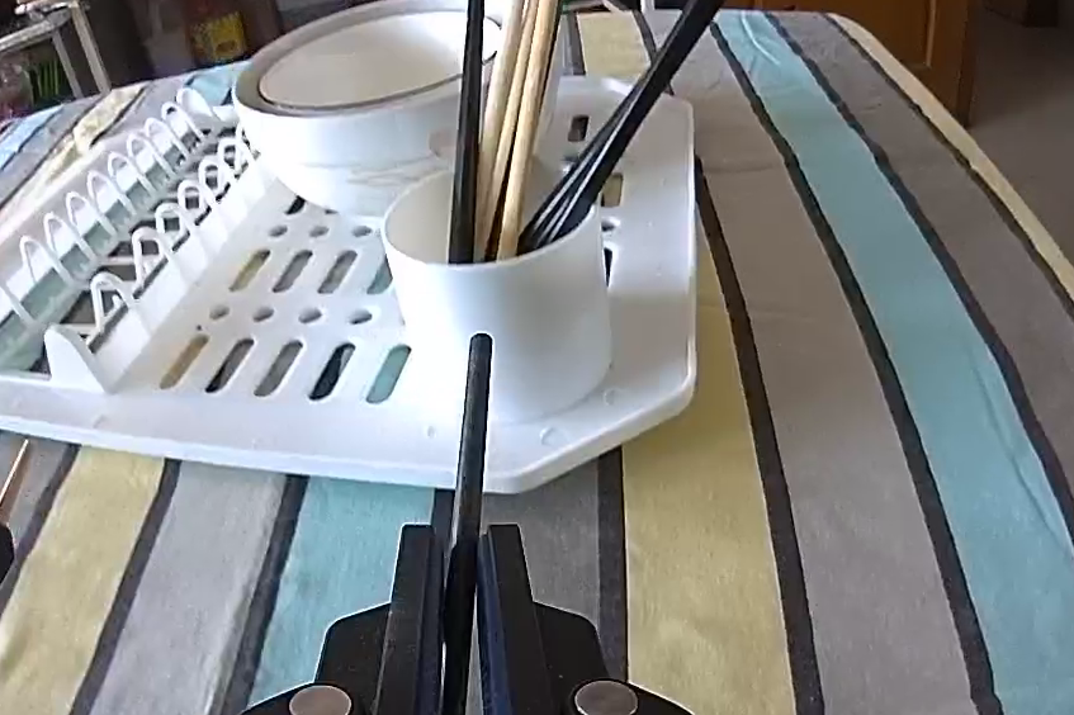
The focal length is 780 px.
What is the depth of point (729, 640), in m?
0.191
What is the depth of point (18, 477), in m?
0.281
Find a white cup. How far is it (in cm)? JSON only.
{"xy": [544, 307], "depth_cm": 22.2}
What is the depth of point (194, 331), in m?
0.323
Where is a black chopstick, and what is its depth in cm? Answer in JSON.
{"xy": [467, 107], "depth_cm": 25.8}
